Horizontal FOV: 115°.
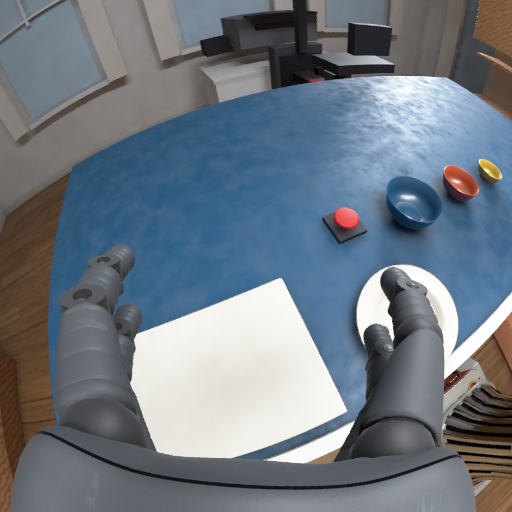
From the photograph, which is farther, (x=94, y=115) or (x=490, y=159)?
(x=94, y=115)

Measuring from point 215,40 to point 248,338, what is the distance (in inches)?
80.94

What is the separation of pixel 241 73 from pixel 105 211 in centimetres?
152.6

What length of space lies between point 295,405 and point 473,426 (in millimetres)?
773

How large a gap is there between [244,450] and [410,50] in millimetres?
4347

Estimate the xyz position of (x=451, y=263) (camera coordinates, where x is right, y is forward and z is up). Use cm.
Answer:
(36.1, 37.6, -1.4)

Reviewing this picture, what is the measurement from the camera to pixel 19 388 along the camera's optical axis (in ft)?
3.30

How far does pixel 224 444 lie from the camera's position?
0.882 feet

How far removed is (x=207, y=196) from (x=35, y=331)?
1.68 metres

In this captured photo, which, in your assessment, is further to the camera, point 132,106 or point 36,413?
point 132,106

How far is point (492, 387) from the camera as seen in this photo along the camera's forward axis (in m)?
0.59

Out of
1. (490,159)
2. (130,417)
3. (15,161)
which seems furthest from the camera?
(15,161)

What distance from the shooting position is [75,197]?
60.4 centimetres

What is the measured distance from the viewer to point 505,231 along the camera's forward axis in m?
0.39

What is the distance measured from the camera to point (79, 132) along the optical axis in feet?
6.38

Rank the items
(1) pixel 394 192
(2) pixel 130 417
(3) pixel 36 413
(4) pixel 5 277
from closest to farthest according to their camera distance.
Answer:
1. (2) pixel 130 417
2. (1) pixel 394 192
3. (3) pixel 36 413
4. (4) pixel 5 277

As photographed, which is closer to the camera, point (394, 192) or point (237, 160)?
point (394, 192)

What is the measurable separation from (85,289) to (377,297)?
0.37m

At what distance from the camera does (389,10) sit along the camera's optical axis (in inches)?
69.58

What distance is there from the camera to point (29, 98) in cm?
133.7

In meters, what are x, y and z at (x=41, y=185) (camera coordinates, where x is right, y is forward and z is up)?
(-2.390, 2.066, 0.786)

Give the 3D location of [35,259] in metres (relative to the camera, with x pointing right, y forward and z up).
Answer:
(-1.820, 1.558, -0.029)

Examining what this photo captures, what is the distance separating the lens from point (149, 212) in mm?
519
